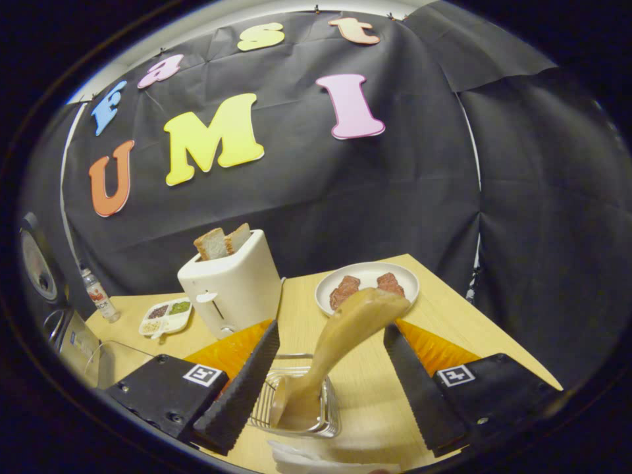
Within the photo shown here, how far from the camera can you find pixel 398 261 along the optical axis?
51.1 centimetres

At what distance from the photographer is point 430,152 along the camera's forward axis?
0.574m

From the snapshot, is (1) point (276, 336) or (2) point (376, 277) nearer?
(1) point (276, 336)

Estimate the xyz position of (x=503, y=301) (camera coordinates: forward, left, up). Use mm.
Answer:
(540, -718, -280)

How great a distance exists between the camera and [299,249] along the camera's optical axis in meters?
0.637

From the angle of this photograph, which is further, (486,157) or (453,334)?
(486,157)

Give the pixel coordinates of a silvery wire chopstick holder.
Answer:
(301, 401)

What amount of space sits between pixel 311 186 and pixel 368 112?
331 millimetres

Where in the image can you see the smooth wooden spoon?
[340,336]

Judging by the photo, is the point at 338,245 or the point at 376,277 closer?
the point at 376,277

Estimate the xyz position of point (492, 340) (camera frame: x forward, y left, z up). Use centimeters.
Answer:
(18.6, -25.0, -16.9)

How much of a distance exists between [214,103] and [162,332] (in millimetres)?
779

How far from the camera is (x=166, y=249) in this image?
23.51 inches

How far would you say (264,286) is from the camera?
0.354 metres

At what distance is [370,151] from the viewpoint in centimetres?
57.7

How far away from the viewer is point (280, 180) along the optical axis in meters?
0.589

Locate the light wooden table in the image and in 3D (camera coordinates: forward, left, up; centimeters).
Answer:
(451,316), at (26.9, -21.8, -14.7)

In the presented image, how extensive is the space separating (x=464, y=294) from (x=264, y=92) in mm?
1182

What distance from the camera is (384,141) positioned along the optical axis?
570 mm

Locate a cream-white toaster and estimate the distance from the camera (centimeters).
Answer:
(232, 284), 27.2 centimeters

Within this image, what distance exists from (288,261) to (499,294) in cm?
81.6
